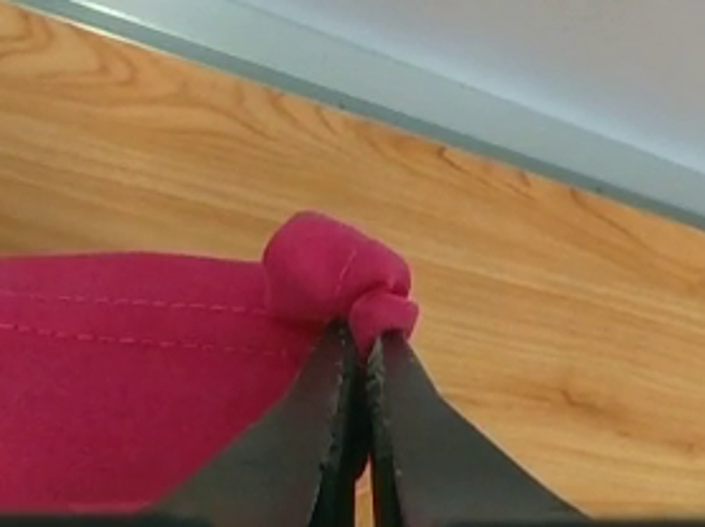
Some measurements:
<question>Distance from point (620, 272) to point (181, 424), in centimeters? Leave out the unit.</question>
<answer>30.5</answer>
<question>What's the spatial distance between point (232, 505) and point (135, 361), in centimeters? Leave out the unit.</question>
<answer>8.2</answer>
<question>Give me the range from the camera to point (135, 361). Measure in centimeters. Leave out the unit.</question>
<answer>15.8</answer>
